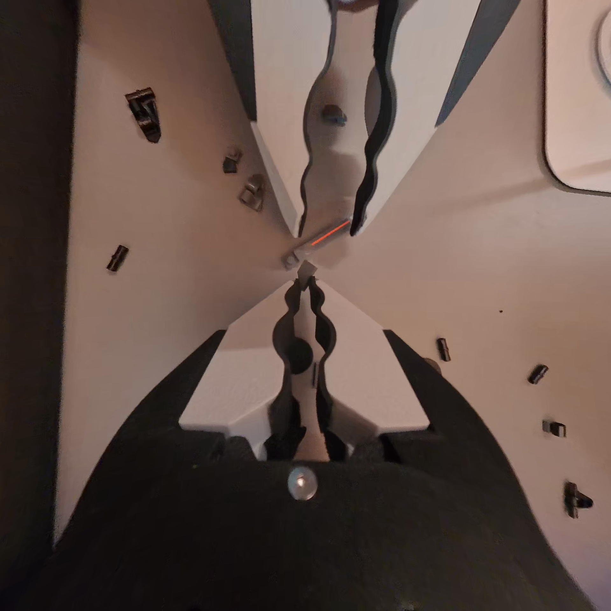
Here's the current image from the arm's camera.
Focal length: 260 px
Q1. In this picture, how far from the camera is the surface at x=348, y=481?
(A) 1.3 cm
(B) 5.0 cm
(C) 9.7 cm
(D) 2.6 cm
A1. B

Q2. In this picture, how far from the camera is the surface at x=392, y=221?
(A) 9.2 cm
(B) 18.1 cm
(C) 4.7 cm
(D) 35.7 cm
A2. B

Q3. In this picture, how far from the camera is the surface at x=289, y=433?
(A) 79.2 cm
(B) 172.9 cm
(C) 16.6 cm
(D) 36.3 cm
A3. C

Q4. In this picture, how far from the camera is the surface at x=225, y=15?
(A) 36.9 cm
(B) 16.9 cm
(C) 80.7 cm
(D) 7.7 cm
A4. D

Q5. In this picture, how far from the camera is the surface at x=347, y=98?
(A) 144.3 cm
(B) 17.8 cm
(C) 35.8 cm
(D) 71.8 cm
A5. B

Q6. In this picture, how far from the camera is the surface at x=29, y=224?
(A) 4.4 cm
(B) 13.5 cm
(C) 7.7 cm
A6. B

